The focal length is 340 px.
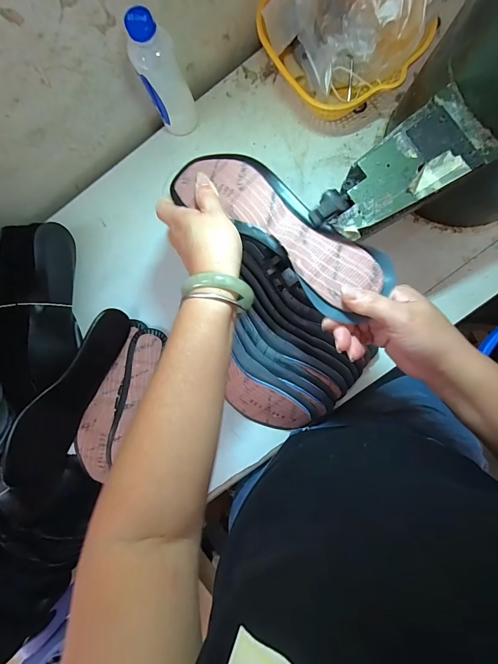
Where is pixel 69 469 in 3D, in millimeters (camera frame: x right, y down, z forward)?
(-285, 218, 549)

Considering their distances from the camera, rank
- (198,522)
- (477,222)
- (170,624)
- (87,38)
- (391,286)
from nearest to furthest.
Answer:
(170,624), (198,522), (391,286), (87,38), (477,222)

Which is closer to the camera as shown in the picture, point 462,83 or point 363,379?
point 462,83

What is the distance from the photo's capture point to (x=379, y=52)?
0.462 m

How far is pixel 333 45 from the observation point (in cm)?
47.0

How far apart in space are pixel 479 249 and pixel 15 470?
0.701 metres

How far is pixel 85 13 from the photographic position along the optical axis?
0.367m

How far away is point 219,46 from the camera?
49.8cm

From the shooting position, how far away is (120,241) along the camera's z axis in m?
0.553

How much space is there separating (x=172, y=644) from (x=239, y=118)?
0.611 meters

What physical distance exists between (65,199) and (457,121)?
57.4cm

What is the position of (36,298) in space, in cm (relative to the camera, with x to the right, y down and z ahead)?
(-29.8, -4.8, 48.2)

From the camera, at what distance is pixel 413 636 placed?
0.823 ft

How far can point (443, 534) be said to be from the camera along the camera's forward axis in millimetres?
265

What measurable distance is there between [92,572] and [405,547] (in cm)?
23.5

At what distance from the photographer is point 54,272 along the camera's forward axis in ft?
1.651

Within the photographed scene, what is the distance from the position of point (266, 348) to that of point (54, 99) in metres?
0.412

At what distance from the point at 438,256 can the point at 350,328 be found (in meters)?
0.276

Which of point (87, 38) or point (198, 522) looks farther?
point (87, 38)

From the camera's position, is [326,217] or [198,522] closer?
[198,522]

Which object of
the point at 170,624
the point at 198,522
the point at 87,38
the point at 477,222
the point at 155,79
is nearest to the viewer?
the point at 170,624

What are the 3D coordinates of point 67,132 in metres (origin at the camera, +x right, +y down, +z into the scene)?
(-0.253, -0.278, 0.474)

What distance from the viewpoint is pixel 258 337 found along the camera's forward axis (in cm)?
47.4
